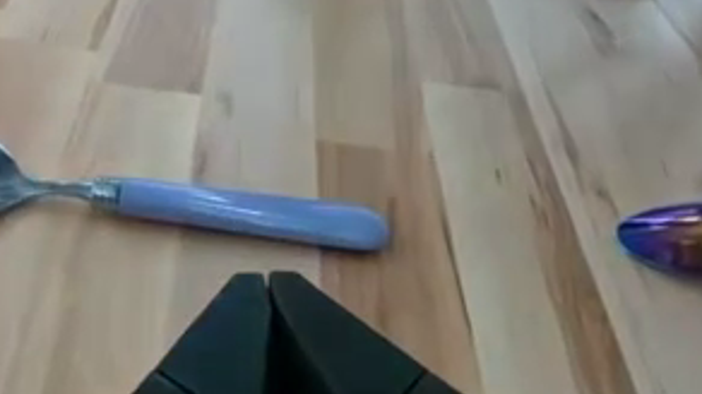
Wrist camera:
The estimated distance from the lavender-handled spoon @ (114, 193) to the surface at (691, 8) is 32.9 cm.
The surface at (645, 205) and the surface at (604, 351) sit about 7.7 cm from each other.
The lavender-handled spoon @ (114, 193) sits 23.8 cm from the camera.
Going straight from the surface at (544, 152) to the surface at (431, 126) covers 4.3 cm.
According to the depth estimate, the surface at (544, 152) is 31.1 cm from the camera.
